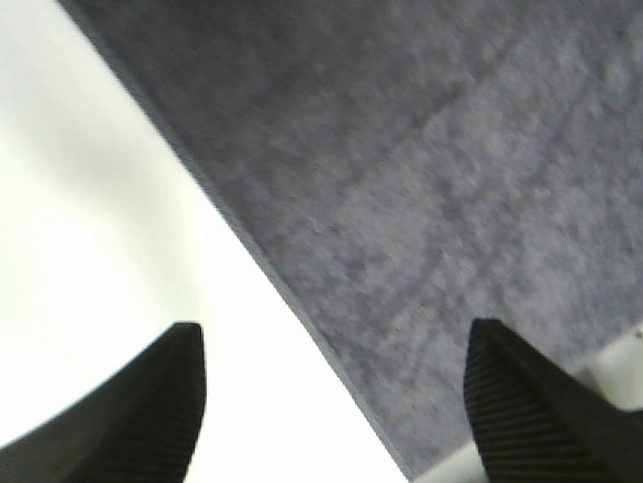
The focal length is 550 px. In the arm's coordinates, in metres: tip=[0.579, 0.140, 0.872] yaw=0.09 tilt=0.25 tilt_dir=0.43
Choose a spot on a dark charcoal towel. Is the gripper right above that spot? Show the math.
Dark charcoal towel: pixel (434, 150)
Spot straight below the gripper: (259, 201)
Gap right in the image ≈ 0.084 m
Gap up in the image ≈ 0.022 m
Image right, in the arm's axes = (cos(yaw), sin(yaw)) = (cos(0.09), sin(0.09)) = (0.996, 0.090)
Image up, in the arm's axes = (-sin(yaw), cos(yaw)) = (-0.090, 0.996)
Move = gap right × image right + gap up × image up = 0.084 × (0.996, 0.090) + 0.022 × (-0.090, 0.996) = (0.082, 0.029) m
Target = tip + move = (0.579, 0.140) + (0.082, 0.029) = (0.661, 0.169) m
Distance to move = √(0.082² + 0.029²) = 0.087 m
Lined up (within 0.02 m)? 0.087 ≥ 0.02, so no
